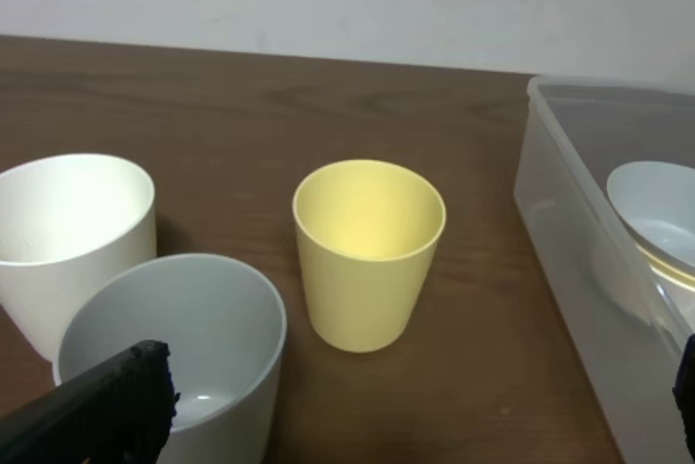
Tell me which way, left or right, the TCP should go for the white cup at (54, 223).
Left.
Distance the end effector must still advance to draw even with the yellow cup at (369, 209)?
19.2 centimeters.
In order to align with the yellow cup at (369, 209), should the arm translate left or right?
Left.
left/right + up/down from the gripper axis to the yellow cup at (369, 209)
2.6 centimeters left / 7.7 centimeters down.
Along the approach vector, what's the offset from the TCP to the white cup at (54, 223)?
15.7 centimeters.
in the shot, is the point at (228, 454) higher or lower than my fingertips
Lower.
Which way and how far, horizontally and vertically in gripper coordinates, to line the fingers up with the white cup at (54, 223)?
18.2 centimeters left / 6.5 centimeters down.
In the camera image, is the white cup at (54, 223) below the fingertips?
No.
